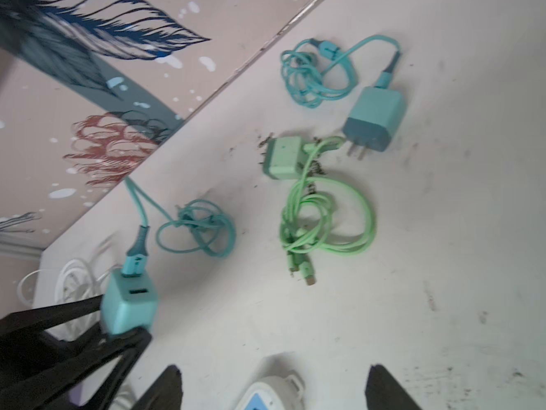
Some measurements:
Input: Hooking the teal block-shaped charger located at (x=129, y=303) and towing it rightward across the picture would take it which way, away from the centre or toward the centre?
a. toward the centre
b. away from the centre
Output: a
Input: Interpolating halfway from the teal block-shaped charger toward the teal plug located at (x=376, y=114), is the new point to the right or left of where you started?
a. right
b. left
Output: a
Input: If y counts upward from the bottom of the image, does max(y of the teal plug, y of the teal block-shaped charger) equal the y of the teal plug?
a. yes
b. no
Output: a
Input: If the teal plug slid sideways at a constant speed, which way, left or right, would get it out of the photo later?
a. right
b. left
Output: b
